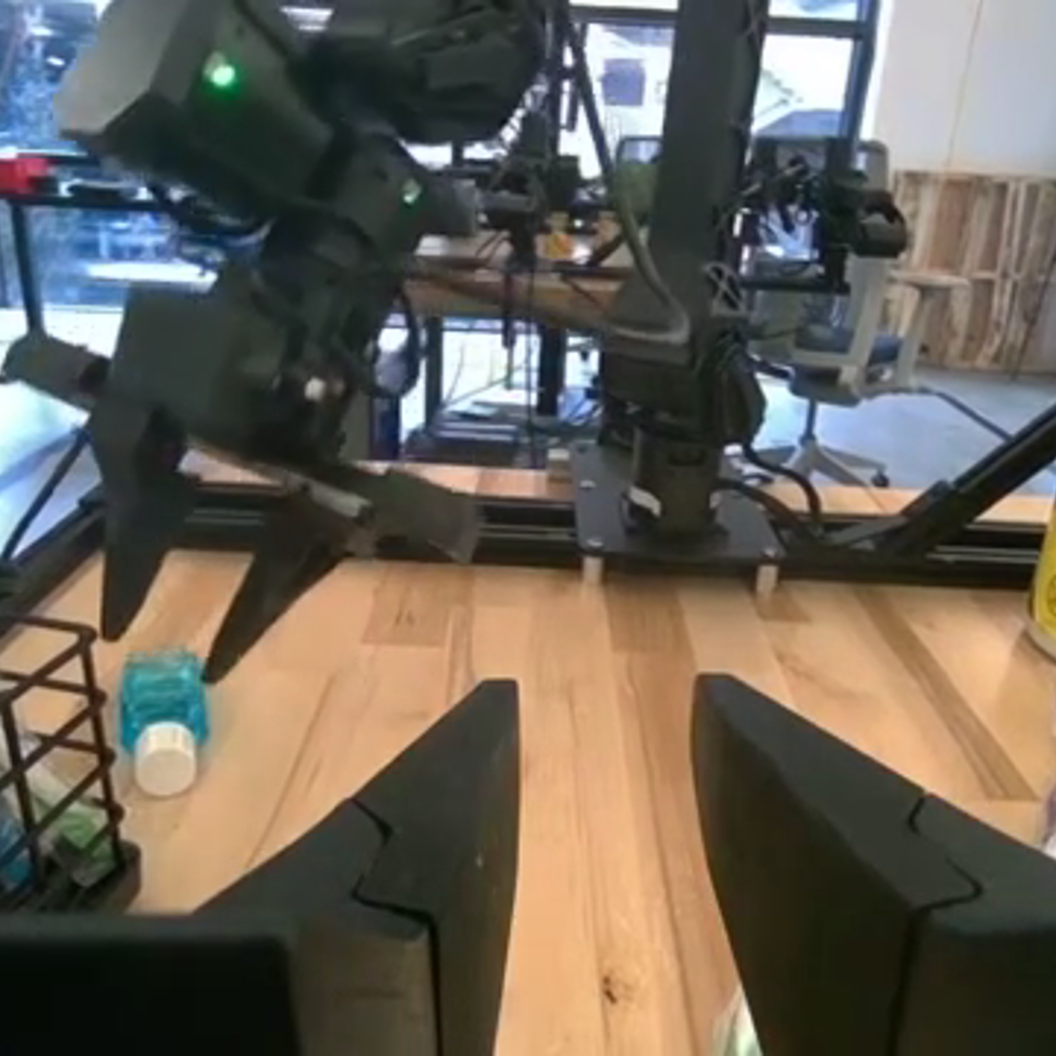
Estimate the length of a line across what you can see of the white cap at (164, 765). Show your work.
Actual size ≈ 2.9 cm
Edge pixels: (164, 723), (164, 796)
Size in pixels = 796 - 723 = 73 px
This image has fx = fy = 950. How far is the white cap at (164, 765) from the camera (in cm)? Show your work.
Depth = focal length × actual size / size in pixels = 950 × 2.9 / 73 = 37.7 cm
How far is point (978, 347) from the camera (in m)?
4.836
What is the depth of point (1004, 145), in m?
4.516
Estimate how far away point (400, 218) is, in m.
0.349
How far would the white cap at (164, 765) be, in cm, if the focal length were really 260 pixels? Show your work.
Depth = focal length × actual size / size in pixels = 260 × 2.9 / 73 = 10.3 cm
